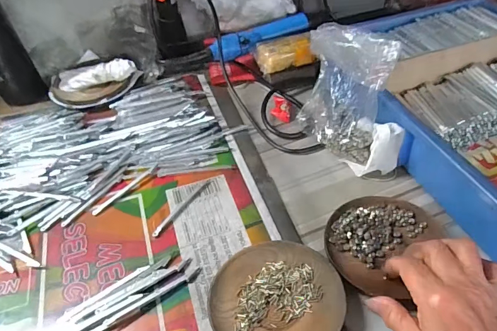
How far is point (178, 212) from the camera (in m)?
0.412
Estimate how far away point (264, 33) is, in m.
0.548
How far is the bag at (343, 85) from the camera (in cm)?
43.8
